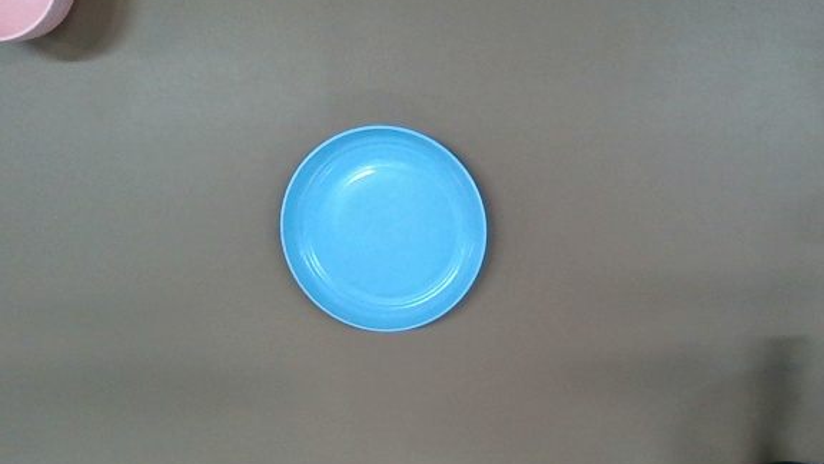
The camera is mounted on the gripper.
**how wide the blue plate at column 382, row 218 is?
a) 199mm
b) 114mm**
a

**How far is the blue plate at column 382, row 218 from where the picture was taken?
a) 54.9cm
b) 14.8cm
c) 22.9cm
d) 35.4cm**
a

